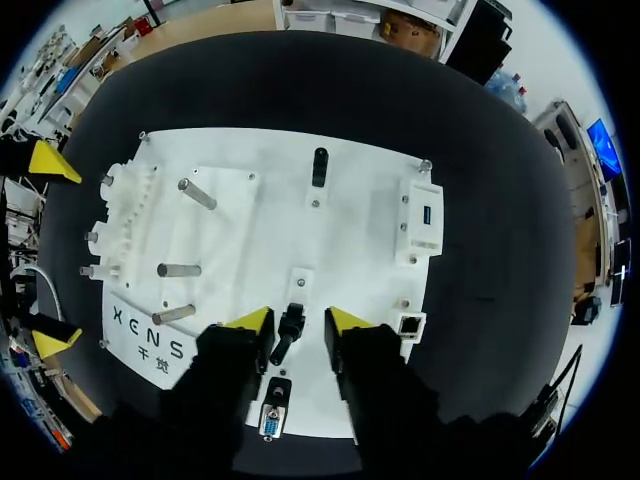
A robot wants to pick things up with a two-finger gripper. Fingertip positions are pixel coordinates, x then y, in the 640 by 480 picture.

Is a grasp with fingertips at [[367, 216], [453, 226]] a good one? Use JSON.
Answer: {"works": true}

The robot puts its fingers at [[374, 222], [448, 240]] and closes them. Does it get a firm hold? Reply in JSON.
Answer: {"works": true}

